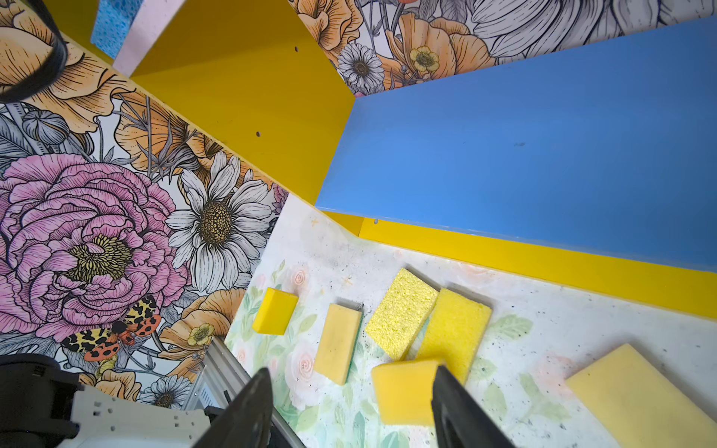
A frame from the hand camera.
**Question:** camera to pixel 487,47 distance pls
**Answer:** Close to 45.5 cm.

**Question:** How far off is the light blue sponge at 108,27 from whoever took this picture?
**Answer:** 19.1 cm from the camera.

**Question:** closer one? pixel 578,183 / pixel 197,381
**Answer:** Pixel 578,183, I think.

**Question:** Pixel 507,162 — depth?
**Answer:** Maybe 25.8 cm.

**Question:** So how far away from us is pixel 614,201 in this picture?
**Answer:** Approximately 20.0 cm.

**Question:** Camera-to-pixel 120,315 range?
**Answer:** It's roughly 54.5 cm from the lens.

